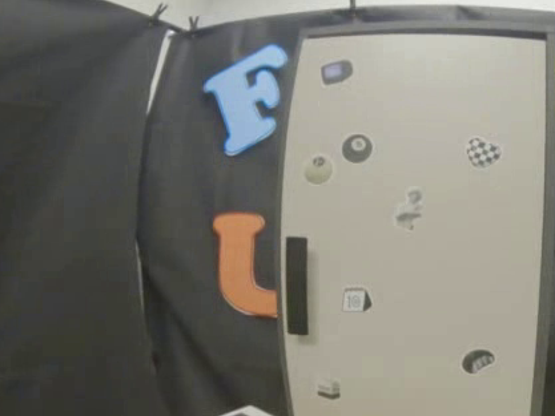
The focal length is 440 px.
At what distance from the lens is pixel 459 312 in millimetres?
519

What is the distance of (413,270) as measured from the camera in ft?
1.807

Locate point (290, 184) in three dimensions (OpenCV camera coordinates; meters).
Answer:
(0.018, -0.039, 0.644)

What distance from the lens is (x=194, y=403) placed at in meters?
1.208

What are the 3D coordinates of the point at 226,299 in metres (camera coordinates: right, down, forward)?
(-0.150, 0.275, 1.191)

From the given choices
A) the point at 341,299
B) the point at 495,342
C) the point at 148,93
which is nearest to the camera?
the point at 495,342

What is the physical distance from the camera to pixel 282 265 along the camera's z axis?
0.634 m

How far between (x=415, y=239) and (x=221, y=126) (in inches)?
37.09

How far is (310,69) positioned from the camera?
660mm

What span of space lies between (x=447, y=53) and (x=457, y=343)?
18.67 inches

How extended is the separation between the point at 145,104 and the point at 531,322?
1335 mm

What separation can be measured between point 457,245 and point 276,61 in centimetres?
101.4

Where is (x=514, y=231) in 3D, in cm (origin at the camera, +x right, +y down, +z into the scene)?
(29.9, 3.1, 49.6)

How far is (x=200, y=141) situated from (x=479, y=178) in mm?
1002

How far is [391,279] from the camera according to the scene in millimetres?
563

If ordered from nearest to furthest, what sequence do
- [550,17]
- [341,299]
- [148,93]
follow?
1. [341,299]
2. [550,17]
3. [148,93]

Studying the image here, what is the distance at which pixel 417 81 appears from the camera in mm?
577

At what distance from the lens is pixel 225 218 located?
124.3 cm

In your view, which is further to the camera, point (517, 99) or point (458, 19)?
point (458, 19)

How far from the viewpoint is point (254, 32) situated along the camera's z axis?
1.387m

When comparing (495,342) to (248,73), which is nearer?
(495,342)

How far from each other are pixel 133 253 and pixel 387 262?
0.939 metres

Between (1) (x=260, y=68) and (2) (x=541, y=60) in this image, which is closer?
(2) (x=541, y=60)
